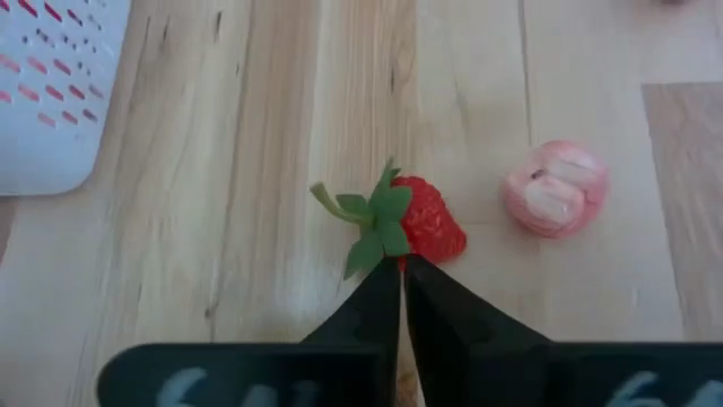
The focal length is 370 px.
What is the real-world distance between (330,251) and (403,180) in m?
0.039

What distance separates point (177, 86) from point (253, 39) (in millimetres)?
41

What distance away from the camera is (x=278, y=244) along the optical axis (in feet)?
0.466

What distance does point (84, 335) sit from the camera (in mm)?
141

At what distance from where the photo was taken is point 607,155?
0.137 m

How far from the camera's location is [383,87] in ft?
0.508

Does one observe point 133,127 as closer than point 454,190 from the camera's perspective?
No

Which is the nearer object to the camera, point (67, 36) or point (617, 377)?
point (617, 377)

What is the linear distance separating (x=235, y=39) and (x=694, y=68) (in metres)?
0.193

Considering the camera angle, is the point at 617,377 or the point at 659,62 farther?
the point at 659,62

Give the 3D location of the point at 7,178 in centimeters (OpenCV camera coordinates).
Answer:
(-13.2, -1.1, 13.3)

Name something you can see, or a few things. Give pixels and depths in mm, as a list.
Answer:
- pink ball (554, 189): 112 mm
- red strawberry (424, 219): 120 mm

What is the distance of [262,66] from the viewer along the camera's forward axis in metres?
0.164

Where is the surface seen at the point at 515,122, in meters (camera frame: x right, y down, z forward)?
(0.060, -0.033, 0.144)

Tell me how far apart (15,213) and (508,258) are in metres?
0.208

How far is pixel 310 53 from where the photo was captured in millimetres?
163

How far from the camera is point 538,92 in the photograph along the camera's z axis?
0.147m

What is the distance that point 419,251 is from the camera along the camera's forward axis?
0.119m
